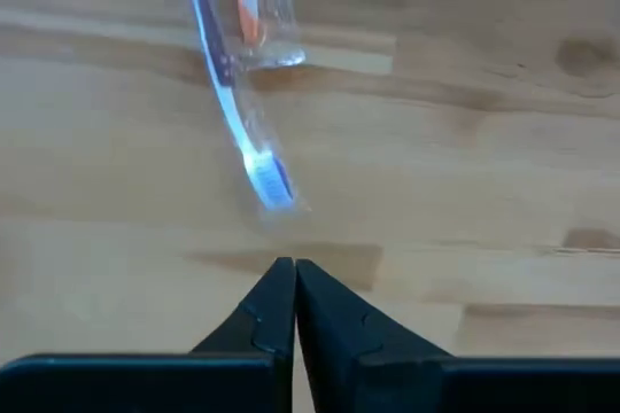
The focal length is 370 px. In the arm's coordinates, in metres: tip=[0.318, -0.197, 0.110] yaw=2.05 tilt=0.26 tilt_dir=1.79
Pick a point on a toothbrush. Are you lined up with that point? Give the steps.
Toothbrush: pixel (262, 162)
Going straight down, the gripper lands at: (232, 174)
Gap right in the image ~ 0.016 m
Gap up in the image ~ 0.005 m
Image right, in the arm's axes = (cos(yaw), sin(yaw)) = (cos(2.05), sin(2.05)) = (-0.461, 0.887)
Image up, in the arm's axes = (-sin(yaw), cos(yaw)) = (-0.887, -0.461)
Move = gap right * image right + gap up * image up = 0.016 * (-0.461, 0.887) + 0.005 * (-0.887, -0.461) = (-0.012, 0.012) m
Goal = tip + move = (0.318, -0.197) + (-0.012, 0.012) = (0.306, -0.185) m
Distance to move = sqrt((-0.012)**2 + 0.012**2) = 0.017 m
Lined up (within 0.02 m)? 0.017 < 0.02, so yes
